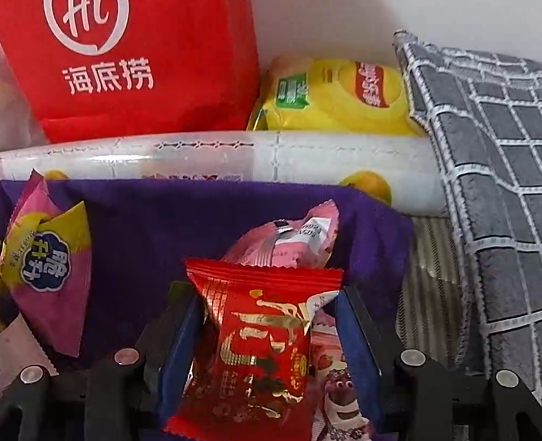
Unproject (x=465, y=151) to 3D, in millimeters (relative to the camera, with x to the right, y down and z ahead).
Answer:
(112, -39, 163)

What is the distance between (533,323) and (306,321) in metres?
0.14

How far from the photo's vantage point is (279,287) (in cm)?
11.2

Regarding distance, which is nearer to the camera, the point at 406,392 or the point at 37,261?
the point at 406,392

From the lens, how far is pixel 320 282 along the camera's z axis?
0.12 meters

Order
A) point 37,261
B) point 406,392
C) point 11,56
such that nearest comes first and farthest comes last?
point 406,392 → point 37,261 → point 11,56

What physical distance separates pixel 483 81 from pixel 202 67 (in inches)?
9.13

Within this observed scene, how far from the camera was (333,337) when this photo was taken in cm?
13.7

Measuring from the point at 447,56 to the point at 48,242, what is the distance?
32.8 centimetres

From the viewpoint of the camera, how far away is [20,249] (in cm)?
16.1

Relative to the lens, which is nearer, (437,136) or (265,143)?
(437,136)

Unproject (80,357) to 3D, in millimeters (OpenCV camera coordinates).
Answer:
(-123, 89, 175)

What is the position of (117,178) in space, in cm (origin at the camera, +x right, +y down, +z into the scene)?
(-11.6, -3.1, 23.0)

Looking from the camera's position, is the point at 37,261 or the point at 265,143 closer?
the point at 37,261

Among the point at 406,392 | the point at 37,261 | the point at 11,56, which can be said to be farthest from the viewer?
the point at 11,56

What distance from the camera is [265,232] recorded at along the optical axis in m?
0.18

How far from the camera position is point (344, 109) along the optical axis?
261mm

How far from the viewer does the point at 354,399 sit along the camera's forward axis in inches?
4.62

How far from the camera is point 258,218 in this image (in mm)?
220

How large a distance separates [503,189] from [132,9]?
27.3 cm

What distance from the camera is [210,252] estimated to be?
0.22 m

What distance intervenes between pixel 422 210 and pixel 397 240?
0.04m

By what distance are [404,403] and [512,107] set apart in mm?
269
